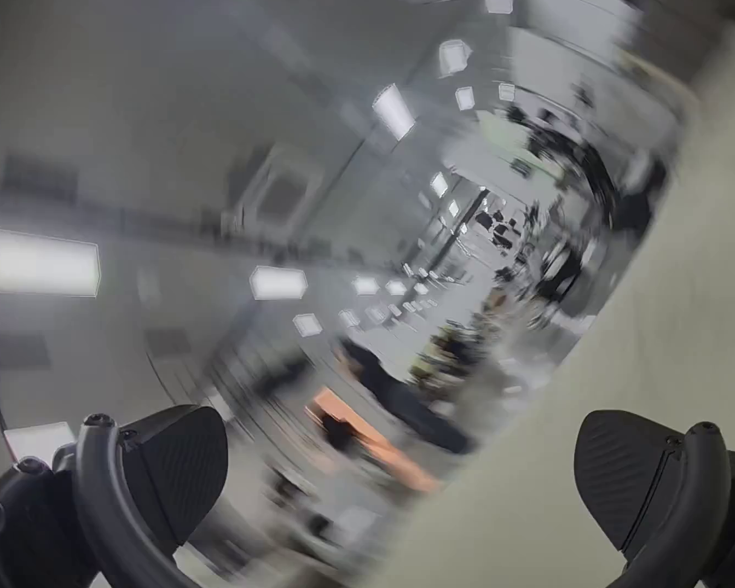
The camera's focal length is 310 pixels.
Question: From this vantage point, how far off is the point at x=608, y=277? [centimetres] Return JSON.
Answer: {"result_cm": 223.2}

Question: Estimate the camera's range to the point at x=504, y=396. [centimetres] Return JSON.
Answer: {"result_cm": 307.9}

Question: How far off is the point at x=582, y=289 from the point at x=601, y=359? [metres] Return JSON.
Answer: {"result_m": 2.915}

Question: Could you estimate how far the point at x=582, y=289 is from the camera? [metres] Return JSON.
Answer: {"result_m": 2.897}

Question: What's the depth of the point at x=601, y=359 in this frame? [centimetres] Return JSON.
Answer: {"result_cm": 60.9}

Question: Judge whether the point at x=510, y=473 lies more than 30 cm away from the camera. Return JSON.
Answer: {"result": true}

